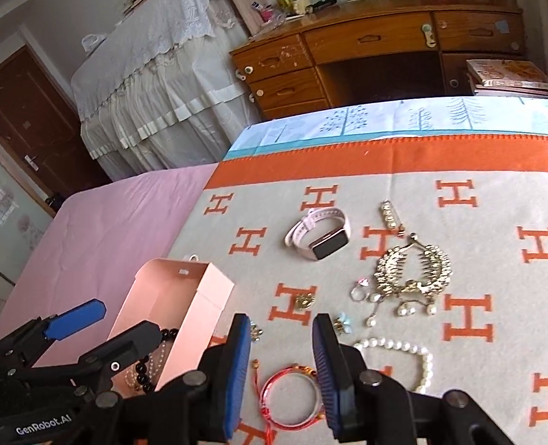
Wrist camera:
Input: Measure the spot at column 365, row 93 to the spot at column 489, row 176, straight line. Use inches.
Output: about 46.2 in
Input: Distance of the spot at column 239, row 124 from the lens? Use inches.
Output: about 54.4 in
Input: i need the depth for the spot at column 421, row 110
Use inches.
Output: about 16.3 in
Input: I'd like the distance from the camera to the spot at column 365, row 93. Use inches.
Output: about 50.7 in
